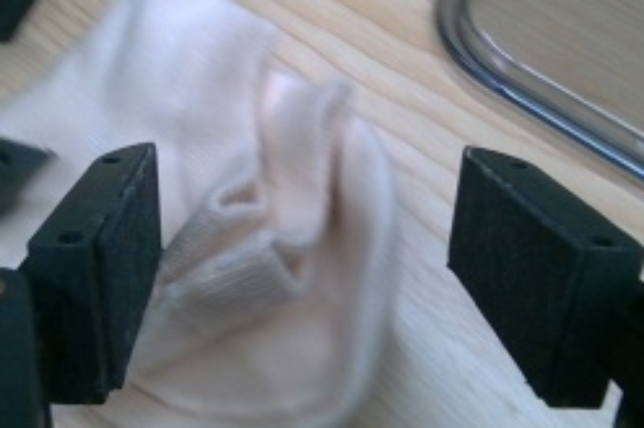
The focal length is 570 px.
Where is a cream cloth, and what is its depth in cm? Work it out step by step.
Position in the image: (263, 330)
Edges: (35, 85), (370, 376)
Apparent size = sqrt((370 - 35)^2 + (376 - 85)^2) = 444 px
Actual size ≈ 10.0 cm
Depth = focal length * actual size / apparent size = 570 * 10.0 / 444 = 12.8 cm
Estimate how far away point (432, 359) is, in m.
0.119
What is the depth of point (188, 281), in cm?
9.5
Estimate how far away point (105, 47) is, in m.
0.132
